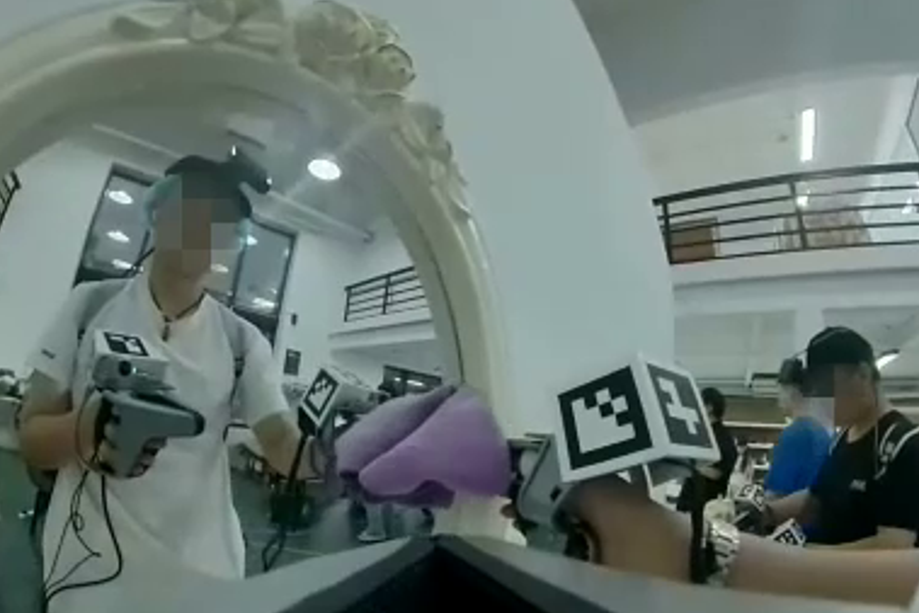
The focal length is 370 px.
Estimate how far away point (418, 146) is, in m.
0.280
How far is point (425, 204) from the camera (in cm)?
31.1
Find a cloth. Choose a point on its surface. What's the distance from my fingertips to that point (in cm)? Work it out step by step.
Where the fingertips would meet: at (449, 531), depth ≈ 11.0 cm
Cloth: at (427, 444), depth ≈ 29.2 cm
Ahead = object depth - fingertip depth = 29.2 - 11.0 = 18.2 cm
Right of the fingertips ≈ -0.5 cm
Down from the fingertips ≈ 1.3 cm
Total distance = √(ahead² + right² + down²) = √(18.2² + (-0.5)² + 1.3²) = 18.3 cm
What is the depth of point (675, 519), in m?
0.193
